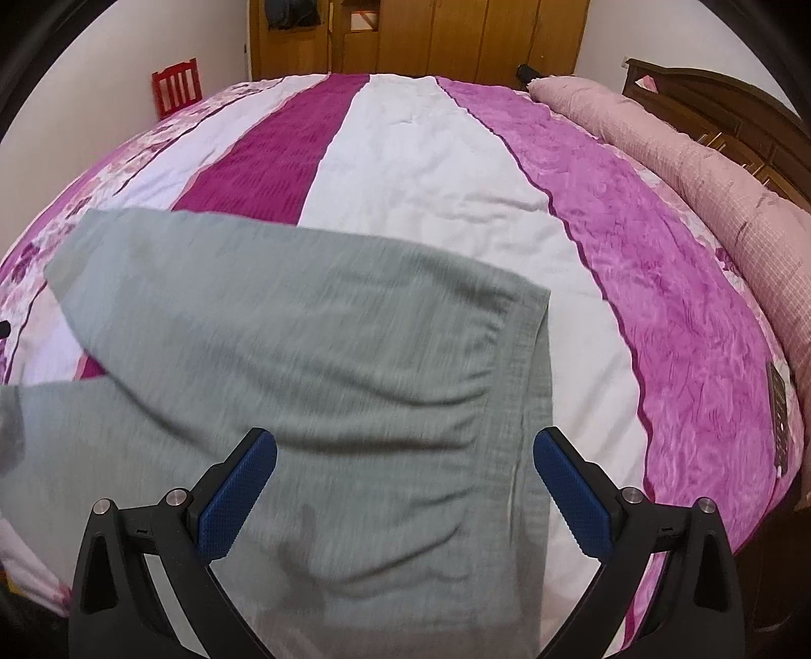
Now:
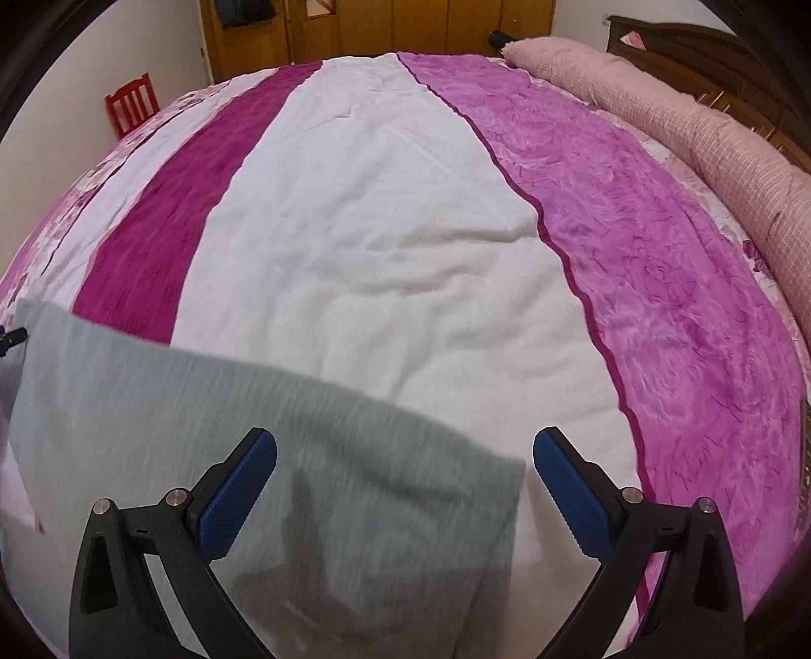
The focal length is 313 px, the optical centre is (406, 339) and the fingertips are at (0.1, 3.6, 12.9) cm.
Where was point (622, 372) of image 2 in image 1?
[604, 283]
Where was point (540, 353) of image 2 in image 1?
[550, 262]
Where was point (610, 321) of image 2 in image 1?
[595, 257]
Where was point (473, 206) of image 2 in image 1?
[507, 187]
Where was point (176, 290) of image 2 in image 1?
[298, 200]
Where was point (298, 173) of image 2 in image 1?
[385, 151]
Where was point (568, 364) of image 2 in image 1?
[568, 270]
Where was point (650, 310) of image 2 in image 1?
[623, 261]
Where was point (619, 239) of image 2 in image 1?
[604, 221]
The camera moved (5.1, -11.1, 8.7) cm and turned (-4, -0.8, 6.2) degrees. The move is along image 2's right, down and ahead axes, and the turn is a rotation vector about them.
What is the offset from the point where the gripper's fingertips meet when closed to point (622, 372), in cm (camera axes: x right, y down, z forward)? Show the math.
In image 1: (604, 283)
Lens distortion: too large to triangulate
Depth ~ 15.4 cm
Right of the camera ~ 13.0 cm
Down from the camera ~ 2.0 cm
Offset = (right, down, depth) - fingertips = (13.0, 2.0, 15.4) - (0.1, 3.6, 12.9) = (12.9, -1.6, 2.5) cm
Between the fingers? no
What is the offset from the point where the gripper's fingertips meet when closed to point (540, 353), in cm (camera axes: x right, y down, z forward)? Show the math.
In image 1: (550, 262)
Lens distortion: too large to triangulate
Depth ~ 16.3 cm
Right of the camera ~ 7.5 cm
Down from the camera ~ 0.8 cm
Offset = (right, down, depth) - fingertips = (7.5, 0.8, 16.3) - (0.1, 3.6, 12.9) = (7.4, -2.8, 3.4) cm
Between the fingers? no
